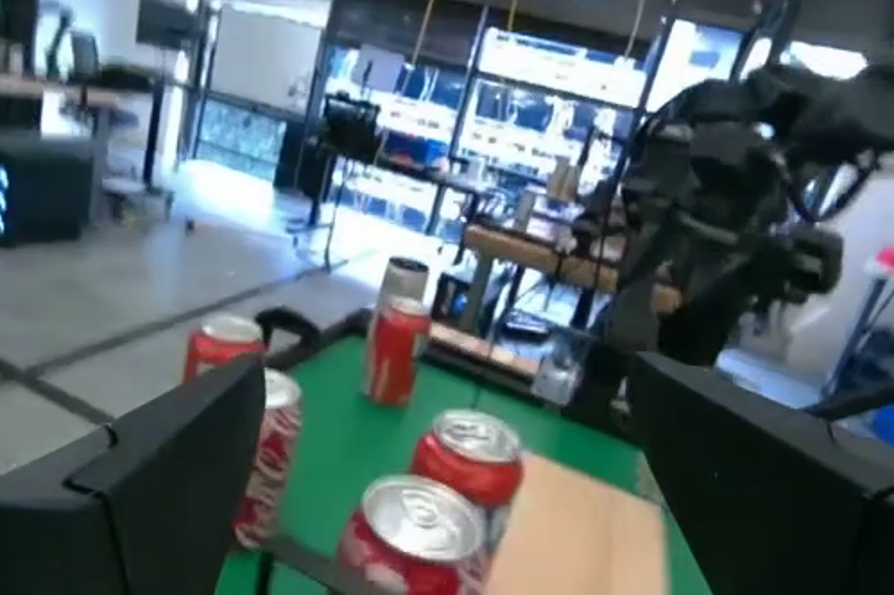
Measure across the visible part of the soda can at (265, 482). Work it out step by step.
True size ≈ 12.8 cm
Endpoints: (252, 547), (288, 377)
Size in the image = √((288 - 252)² + (547 - 377)²) = 174 px
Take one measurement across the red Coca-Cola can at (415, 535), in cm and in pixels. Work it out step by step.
True size ≈ 6.0 cm
Endpoints: (344, 530), (483, 540)
Size in the image = √((483 - 344)² + (540 - 530)²) = 139 px
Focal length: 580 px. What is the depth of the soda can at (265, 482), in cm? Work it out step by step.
Distance = focal length × true size / size in the image = 580 × 12.8 / 174 = 42.7 cm
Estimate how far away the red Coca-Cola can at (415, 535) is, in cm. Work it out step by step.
Distance = focal length × true size / size in the image = 580 × 6.0 / 139 = 25.0 cm
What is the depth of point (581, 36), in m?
3.93
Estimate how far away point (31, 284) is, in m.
2.77
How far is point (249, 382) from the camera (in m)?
0.10
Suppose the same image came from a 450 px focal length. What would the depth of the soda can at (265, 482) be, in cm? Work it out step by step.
Distance = focal length × true size / size in the image = 450 × 12.8 / 174 = 33.1 cm
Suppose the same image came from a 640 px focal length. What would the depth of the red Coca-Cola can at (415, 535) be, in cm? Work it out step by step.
Distance = focal length × true size / size in the image = 640 × 6.0 / 139 = 27.6 cm
